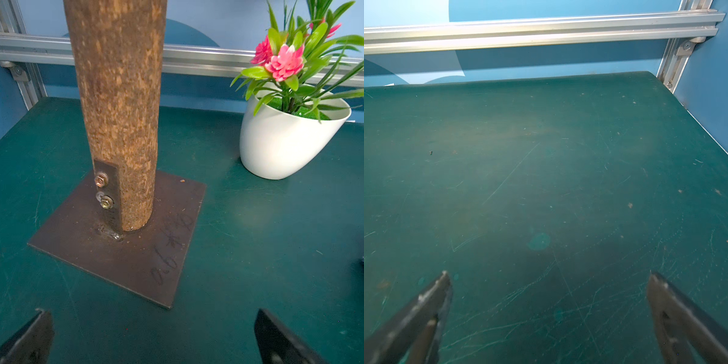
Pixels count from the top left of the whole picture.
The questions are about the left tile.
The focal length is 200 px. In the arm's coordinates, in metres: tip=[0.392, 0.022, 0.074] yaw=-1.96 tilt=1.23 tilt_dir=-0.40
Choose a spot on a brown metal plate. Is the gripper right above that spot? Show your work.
Brown metal plate: pixel (127, 239)
Where the gripper would land: (151, 334)
Error right in the picture ~ -0.024 m
Error up in the picture ~ 0.069 m
Picture right, in the arm's axes = (cos(yaw), sin(yaw)) = (cos(-1.96), sin(-1.96)) = (-0.379, -0.925)
Picture up, in the arm's axes = (-sin(yaw), cos(yaw)) = (0.925, -0.379)
Move = error right * picture right + error up * picture up = -0.024 * (-0.379, -0.925) + 0.069 * (0.925, -0.379) = (0.073, -0.004) m
New position = tip + move = (0.392, 0.022) + (0.073, -0.004) = (0.465, 0.018) m
Length of the move = sqrt(0.073**2 + (-0.004)**2) = 0.073 m
Lined up (within 0.02 m)? 0.073 >= 0.02, so no
